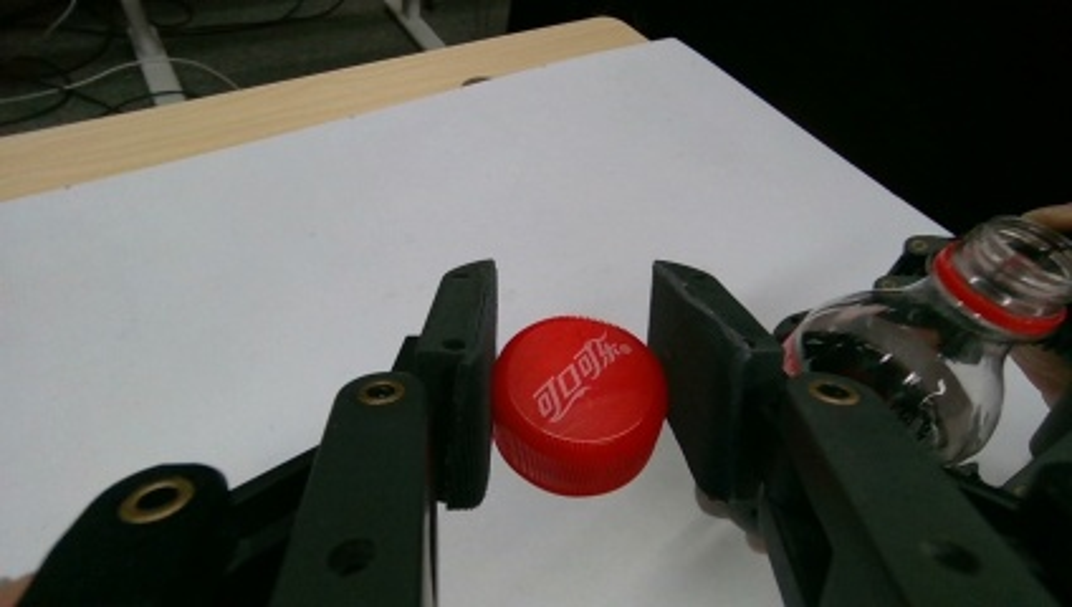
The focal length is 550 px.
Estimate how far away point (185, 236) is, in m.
0.350
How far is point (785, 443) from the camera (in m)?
0.074
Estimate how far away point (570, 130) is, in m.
0.488
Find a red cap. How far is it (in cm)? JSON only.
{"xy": [580, 403], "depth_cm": 9.1}
